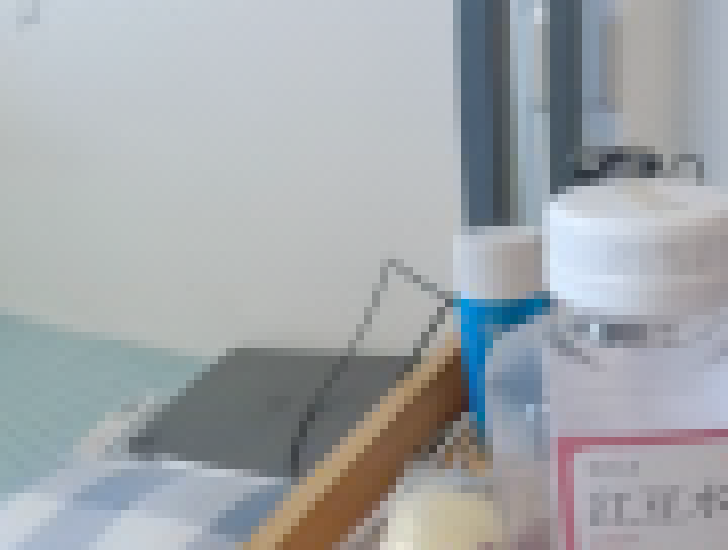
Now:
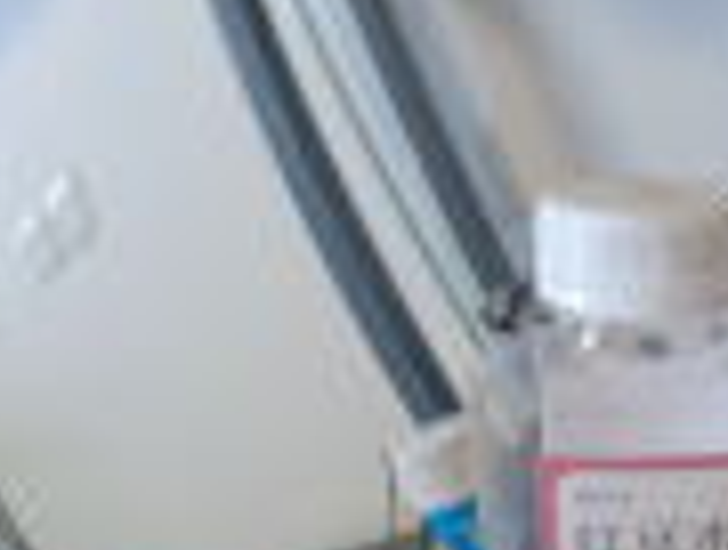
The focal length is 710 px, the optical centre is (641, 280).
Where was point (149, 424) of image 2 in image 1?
[154, 161]
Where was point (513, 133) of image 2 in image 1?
[637, 33]
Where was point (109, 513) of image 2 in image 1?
[69, 235]
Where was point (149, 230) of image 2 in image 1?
out of view
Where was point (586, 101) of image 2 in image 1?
[714, 34]
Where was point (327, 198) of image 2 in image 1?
out of view
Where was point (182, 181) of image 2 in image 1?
out of view
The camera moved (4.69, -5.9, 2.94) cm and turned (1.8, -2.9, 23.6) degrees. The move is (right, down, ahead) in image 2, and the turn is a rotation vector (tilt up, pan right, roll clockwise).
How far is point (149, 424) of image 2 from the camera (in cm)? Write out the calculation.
Same point in image 1: (154, 161)
Lens distortion: too large to triangulate
Depth by eye ≈ 71.6 cm
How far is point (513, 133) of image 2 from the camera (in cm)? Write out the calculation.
Same point in image 1: (637, 33)
Lens distortion: too large to triangulate
Depth by eye ≈ 54.3 cm
